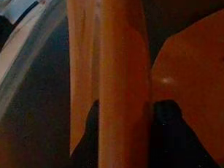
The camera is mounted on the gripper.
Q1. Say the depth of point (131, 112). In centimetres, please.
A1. 6.5 centimetres

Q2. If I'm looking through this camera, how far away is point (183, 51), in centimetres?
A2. 34.1 centimetres

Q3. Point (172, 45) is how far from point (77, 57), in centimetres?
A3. 19.2 centimetres

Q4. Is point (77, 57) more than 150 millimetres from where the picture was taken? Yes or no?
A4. yes

